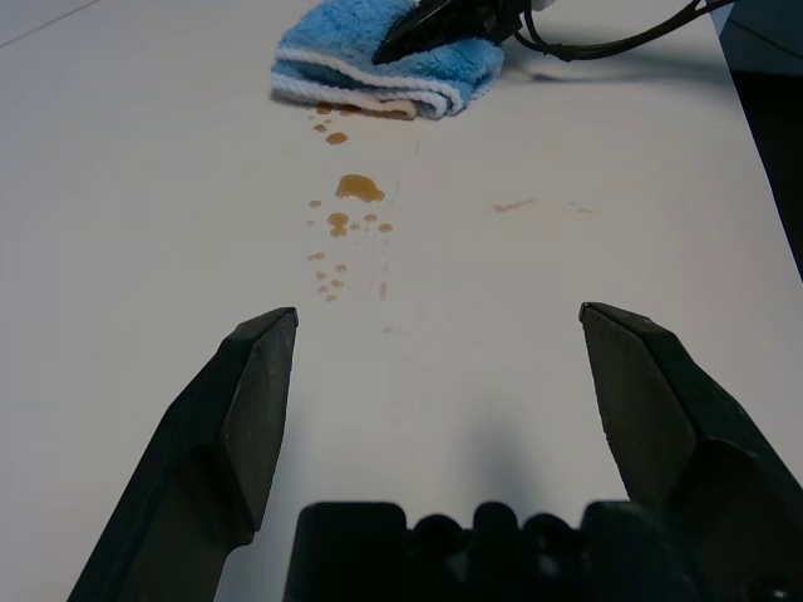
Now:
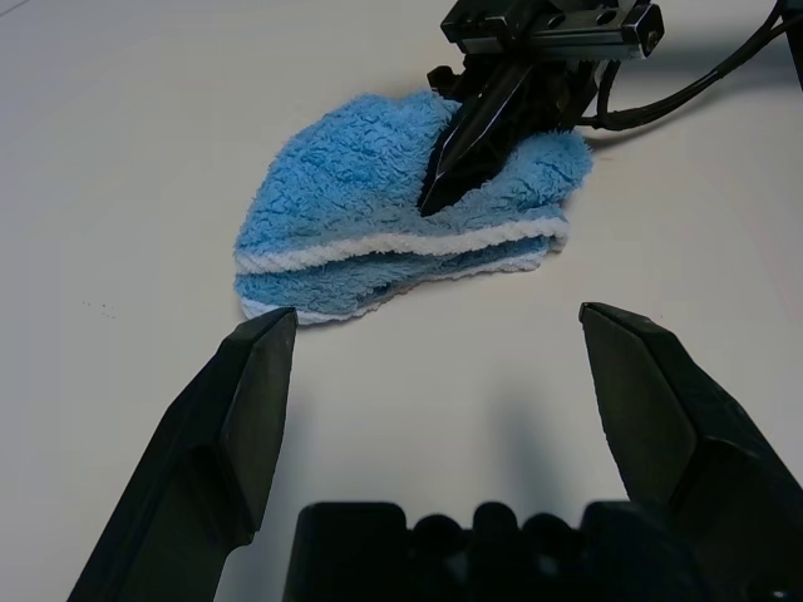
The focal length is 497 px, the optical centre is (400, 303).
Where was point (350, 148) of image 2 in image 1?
moved
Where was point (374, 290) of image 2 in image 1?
moved
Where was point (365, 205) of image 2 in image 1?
moved
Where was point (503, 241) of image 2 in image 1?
moved
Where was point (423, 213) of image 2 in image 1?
moved
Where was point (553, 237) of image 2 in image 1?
moved
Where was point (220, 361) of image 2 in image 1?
on the gripper
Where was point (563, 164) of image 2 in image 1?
moved
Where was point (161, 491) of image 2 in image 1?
on the gripper
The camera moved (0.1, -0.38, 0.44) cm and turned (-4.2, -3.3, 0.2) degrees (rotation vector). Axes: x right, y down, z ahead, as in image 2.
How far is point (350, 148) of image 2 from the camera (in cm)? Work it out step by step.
Match in image 1: it moved, so can't triangulate
Depth by eye ≈ 20.9 cm
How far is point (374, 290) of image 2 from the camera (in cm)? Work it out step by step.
Match in image 1: it moved, so can't triangulate
Depth by eye ≈ 22.5 cm
